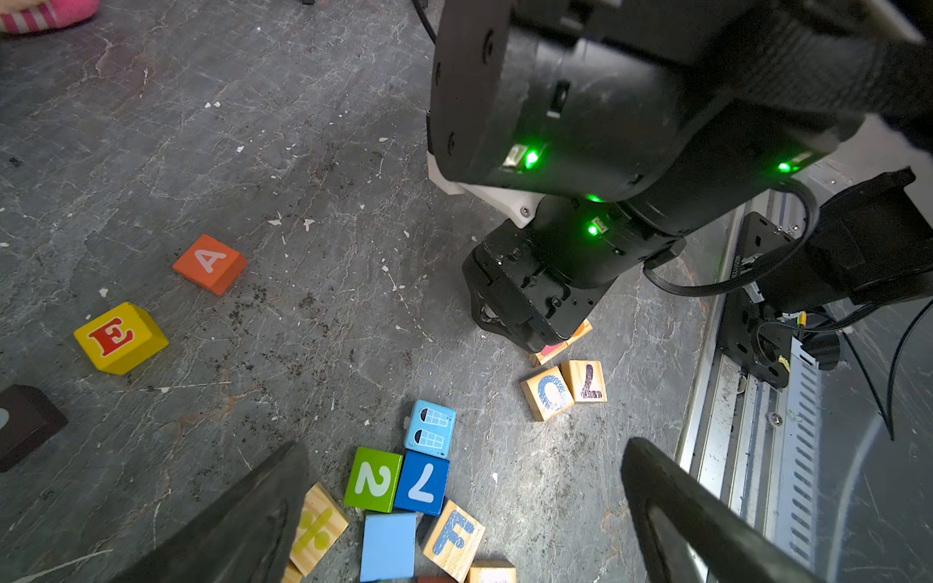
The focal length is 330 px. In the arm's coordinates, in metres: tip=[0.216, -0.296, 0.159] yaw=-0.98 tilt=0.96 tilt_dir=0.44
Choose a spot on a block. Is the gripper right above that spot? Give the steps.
Block: at (209, 263)
Where the gripper would land: (422, 458)
Error right in the image ≈ -0.155 m
Error up in the image ≈ 0.112 m
Image right, in the arm's axes = (cos(yaw), sin(yaw)) = (cos(-0.98), sin(-0.98)) = (0.557, -0.830)
Image up, in the arm's axes = (-sin(yaw), cos(yaw)) = (0.830, 0.557)
Move = error right × image right + error up × image up = -0.155 × (0.557, -0.830) + 0.112 × (0.830, 0.557) = (0.007, 0.191) m
Target = tip + move = (0.216, -0.296) + (0.007, 0.191) = (0.223, -0.105) m
Distance to move = √(0.007² + 0.191²) = 0.191 m
Lined up (within 0.02 m)? 0.191 ≥ 0.02, so no
